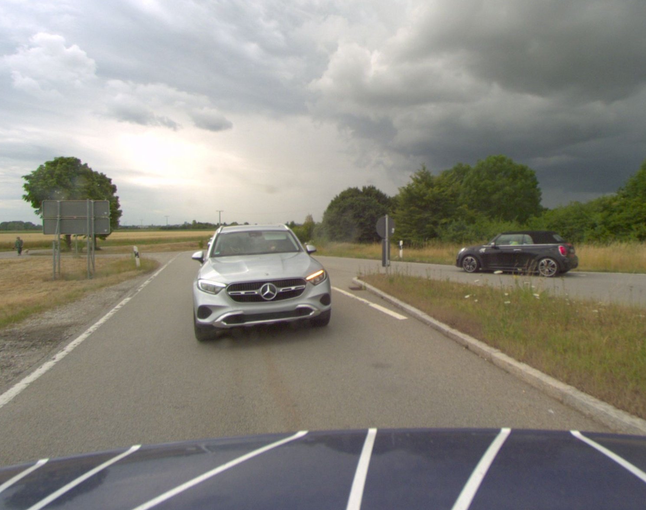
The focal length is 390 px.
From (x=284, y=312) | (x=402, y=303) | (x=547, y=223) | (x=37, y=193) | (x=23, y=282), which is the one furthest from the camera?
(x=37, y=193)

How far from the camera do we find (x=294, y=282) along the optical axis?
5414 mm

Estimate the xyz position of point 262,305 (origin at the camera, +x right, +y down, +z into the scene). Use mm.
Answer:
(-702, 617, 5103)

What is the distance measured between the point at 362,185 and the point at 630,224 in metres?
37.2

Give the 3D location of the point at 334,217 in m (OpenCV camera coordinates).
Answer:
(1.76, -4.47, 46.86)

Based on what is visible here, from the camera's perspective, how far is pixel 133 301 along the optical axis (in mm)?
10372

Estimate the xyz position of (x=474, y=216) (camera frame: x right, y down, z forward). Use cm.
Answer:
(1150, -291, 2815)

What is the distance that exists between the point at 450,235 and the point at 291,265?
72.2 ft

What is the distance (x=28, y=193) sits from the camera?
3439 cm

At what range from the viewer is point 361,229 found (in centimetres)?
4427

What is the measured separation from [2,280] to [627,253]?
2594 cm

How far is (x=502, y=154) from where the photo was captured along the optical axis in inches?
1288

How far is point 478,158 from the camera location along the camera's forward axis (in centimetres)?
3275

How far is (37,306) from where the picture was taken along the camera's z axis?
10.7 metres

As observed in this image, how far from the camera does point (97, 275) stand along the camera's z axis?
1596 cm

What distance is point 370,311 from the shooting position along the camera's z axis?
7533 mm

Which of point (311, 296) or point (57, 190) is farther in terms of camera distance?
point (57, 190)

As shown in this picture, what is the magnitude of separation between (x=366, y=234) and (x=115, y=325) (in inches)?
1503

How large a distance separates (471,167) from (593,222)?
18976 mm

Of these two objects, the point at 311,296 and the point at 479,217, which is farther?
the point at 479,217

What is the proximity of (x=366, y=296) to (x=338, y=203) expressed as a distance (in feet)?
128

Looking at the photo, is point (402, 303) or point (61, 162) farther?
point (61, 162)

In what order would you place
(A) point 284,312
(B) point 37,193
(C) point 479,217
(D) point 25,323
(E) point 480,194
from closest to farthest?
(A) point 284,312 → (D) point 25,323 → (C) point 479,217 → (E) point 480,194 → (B) point 37,193
